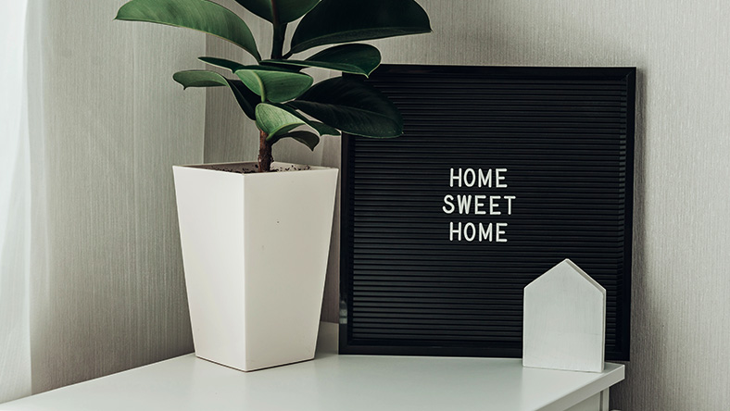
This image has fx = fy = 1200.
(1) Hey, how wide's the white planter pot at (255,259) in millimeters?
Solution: 140 millimetres
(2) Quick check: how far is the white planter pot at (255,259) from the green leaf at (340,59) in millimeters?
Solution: 211 millimetres
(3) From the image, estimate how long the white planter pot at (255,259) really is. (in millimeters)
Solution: 204 millimetres
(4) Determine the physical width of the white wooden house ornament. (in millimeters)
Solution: 80 millimetres
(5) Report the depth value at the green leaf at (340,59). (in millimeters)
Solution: 1156 millimetres
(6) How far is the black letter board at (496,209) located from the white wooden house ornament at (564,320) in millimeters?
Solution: 141 millimetres
